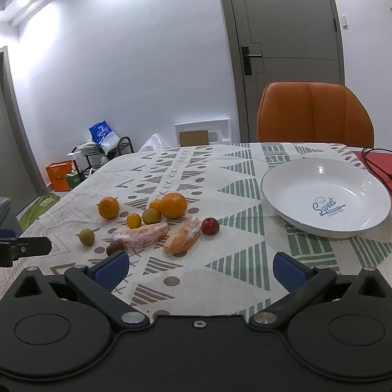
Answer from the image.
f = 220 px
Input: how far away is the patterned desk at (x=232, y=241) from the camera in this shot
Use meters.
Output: Somewhere near 0.289 m.
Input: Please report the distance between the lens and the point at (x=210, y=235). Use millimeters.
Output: Roughly 307 mm.
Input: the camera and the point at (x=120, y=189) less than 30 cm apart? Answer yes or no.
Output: no
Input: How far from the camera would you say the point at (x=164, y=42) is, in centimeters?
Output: The camera is 151.3 cm from the point at (x=164, y=42).
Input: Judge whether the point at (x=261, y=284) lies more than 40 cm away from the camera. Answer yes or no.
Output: no
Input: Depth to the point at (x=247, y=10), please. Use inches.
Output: The point at (x=247, y=10) sits about 48.5 in away.
